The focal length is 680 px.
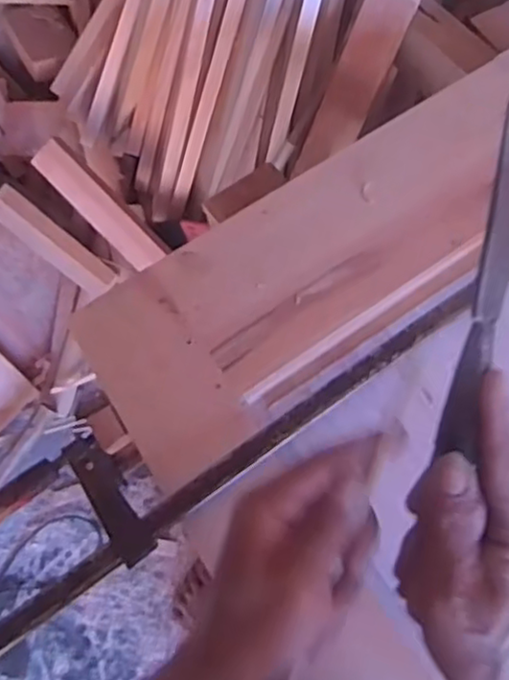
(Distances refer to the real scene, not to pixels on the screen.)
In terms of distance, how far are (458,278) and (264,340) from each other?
235mm

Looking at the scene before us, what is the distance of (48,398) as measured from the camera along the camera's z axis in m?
1.504

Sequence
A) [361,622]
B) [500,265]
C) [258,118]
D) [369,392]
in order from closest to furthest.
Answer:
[500,265], [361,622], [369,392], [258,118]

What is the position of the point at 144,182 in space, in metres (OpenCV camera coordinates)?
(-0.250, -0.364, 1.570)

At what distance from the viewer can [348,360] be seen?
2.460ft

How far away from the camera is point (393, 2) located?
0.977 m

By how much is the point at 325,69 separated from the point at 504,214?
930mm

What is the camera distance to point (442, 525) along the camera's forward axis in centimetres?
34.0

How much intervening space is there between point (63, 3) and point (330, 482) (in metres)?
1.569

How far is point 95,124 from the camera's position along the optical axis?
4.873 feet

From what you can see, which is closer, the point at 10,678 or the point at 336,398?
the point at 336,398

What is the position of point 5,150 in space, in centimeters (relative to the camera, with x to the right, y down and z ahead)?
(-56.8, -44.1, 159.8)

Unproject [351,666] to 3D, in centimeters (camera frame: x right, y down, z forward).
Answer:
(9.1, 29.6, 64.8)

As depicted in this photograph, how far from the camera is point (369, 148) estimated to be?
0.844m

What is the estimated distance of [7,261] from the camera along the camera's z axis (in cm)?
154.2

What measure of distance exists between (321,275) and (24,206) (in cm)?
93.5

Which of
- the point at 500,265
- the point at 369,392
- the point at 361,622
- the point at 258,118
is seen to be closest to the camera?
the point at 500,265

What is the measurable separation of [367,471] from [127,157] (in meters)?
1.317

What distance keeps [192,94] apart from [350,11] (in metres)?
0.345

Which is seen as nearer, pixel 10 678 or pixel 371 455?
pixel 371 455

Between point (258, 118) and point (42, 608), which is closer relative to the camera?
point (42, 608)

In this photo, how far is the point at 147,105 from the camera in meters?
1.418

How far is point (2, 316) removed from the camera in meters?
1.575
